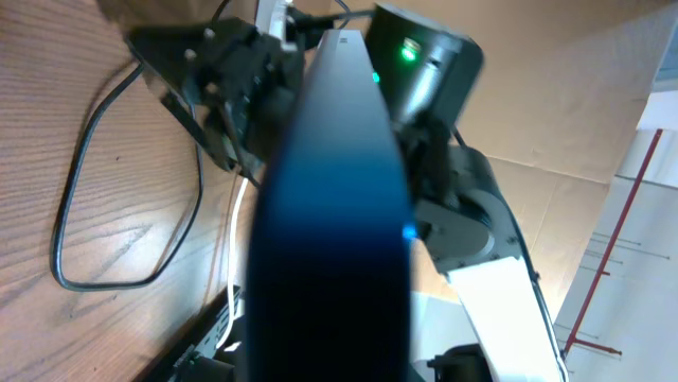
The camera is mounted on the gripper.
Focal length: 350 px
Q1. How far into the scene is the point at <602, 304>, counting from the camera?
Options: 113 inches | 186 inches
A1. 113 inches

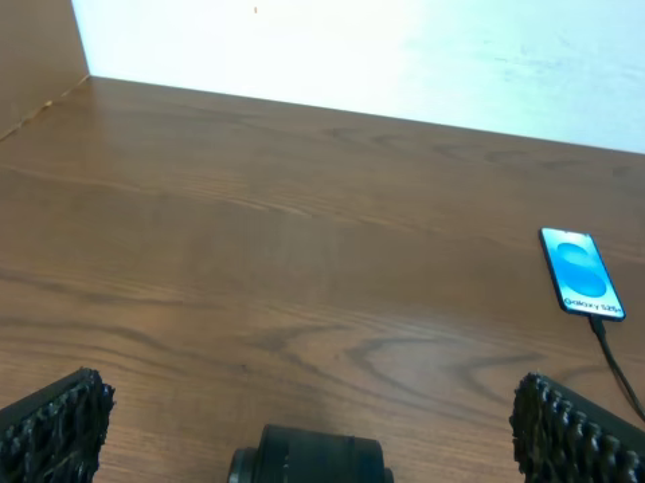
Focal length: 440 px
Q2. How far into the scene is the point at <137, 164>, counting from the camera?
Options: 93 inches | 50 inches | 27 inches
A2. 27 inches

